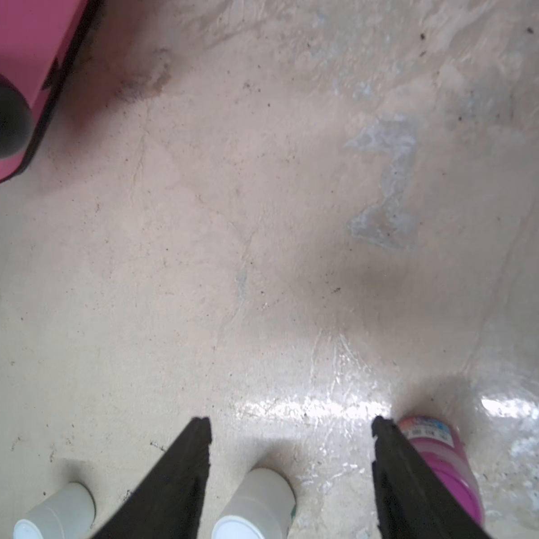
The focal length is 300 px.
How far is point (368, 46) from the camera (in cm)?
14.3
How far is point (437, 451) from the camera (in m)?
0.119
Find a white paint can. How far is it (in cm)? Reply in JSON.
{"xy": [258, 513], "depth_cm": 14.4}
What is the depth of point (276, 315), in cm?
16.7
